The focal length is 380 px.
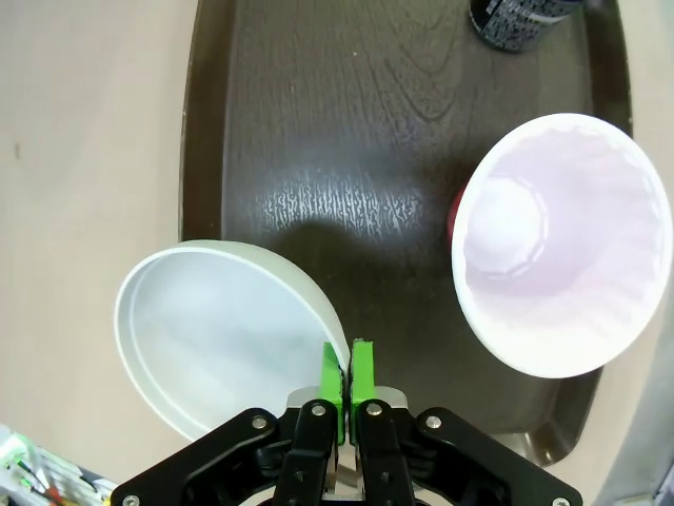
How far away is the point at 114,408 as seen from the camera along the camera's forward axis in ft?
0.99

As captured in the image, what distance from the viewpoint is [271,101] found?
0.23 m

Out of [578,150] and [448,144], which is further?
[448,144]

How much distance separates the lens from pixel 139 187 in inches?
10.21

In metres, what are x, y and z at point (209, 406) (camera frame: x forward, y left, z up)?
(0.176, 0.065, -0.073)

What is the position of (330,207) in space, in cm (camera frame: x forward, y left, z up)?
(23.9, 0.5, 3.4)

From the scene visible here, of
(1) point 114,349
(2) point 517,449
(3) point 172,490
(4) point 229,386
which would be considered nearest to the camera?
(3) point 172,490

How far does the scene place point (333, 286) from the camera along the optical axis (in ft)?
0.81

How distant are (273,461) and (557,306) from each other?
154 mm

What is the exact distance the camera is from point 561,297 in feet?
0.57

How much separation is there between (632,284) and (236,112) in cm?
24.8

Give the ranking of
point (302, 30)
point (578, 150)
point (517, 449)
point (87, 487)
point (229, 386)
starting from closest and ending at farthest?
point (578, 150)
point (229, 386)
point (302, 30)
point (517, 449)
point (87, 487)

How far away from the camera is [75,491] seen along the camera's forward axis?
553 millimetres

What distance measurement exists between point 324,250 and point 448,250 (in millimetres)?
78

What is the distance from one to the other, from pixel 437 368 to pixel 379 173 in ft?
0.45

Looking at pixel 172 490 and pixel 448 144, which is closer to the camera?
pixel 172 490

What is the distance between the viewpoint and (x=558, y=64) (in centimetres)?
20.2

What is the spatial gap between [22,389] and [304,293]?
44.0cm

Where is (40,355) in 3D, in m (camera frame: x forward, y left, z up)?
(0.309, 0.315, -0.100)

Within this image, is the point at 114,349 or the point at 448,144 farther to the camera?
the point at 114,349

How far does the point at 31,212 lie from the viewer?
280 mm

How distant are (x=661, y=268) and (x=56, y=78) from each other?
1.478 feet

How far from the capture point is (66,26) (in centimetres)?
24.4
